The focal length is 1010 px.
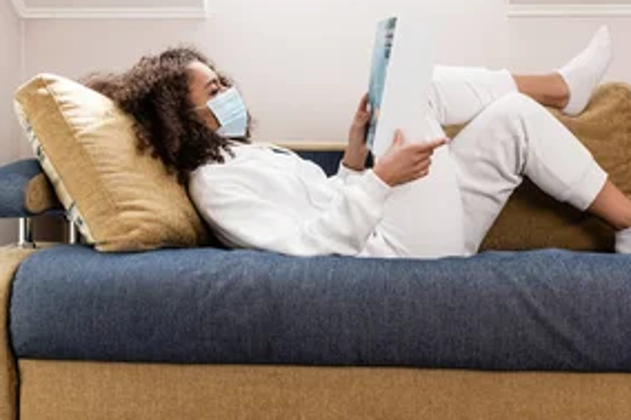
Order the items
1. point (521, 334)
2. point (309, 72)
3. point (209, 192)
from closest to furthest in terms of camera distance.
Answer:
1. point (521, 334)
2. point (209, 192)
3. point (309, 72)

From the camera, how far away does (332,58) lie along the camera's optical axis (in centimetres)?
295

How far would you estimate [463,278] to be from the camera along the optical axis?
1719 mm

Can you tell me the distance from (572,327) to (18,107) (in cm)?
111

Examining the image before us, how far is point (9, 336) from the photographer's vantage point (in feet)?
5.91

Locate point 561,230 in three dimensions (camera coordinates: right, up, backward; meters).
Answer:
(0.56, -0.05, -2.30)

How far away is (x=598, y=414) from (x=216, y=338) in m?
0.66

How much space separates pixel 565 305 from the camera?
1684 millimetres

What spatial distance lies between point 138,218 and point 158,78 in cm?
35

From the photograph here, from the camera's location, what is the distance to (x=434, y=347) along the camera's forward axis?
5.58 ft

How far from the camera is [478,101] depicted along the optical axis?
225 centimetres

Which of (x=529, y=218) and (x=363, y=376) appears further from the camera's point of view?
(x=529, y=218)

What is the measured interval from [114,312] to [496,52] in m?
1.56

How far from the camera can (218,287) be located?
1.74 metres

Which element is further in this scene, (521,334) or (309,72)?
(309,72)

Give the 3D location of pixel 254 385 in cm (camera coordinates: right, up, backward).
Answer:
(-10, -30, -176)

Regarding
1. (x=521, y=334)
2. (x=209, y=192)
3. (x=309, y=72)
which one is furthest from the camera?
(x=309, y=72)

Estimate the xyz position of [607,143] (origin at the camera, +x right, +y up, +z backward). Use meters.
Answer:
(0.69, 0.16, -2.37)

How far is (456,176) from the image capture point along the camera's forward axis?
206cm

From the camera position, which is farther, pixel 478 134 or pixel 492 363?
pixel 478 134

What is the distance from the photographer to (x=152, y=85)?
2.08 meters

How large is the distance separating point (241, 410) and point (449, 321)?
393 millimetres

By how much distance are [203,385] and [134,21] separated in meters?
1.53
